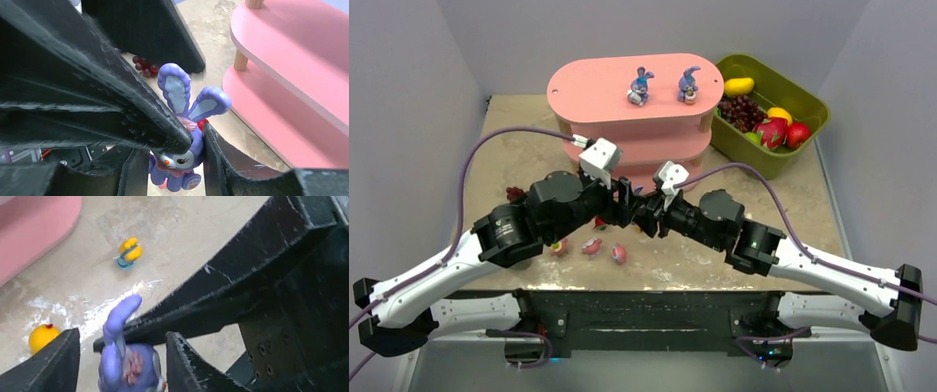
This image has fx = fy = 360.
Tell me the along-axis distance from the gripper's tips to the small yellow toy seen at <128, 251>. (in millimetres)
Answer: 270
